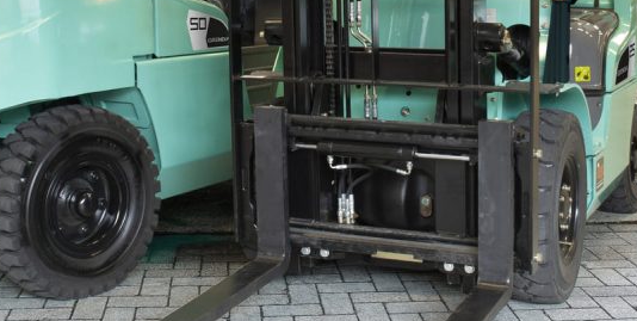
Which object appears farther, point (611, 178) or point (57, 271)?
point (611, 178)

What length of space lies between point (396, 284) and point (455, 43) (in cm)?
115

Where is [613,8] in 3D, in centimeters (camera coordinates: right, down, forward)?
(149, -76, 601)

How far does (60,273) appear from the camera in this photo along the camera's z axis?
483 centimetres

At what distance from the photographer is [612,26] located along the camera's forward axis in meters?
5.75

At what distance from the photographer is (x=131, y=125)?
5.10 metres

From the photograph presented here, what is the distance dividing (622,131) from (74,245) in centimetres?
274

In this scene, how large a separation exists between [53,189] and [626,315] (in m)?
2.39

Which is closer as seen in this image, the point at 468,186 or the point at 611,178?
the point at 468,186

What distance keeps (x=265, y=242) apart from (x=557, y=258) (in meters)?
1.22

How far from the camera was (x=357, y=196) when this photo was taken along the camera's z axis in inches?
196

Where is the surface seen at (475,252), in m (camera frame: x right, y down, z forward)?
(0.61, 0.36, 4.61)

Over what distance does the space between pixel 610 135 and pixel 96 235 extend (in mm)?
2433

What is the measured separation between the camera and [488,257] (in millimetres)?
4569

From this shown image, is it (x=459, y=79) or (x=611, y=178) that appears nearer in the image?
(x=459, y=79)

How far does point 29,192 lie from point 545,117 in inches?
82.2

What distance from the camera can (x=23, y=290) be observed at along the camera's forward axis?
16.2 ft

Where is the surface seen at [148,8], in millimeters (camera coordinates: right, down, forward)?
(-753, -671, 5183)

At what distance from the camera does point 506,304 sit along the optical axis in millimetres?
4675

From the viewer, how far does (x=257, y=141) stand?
4.91 m

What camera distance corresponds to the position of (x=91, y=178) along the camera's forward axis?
5033 mm
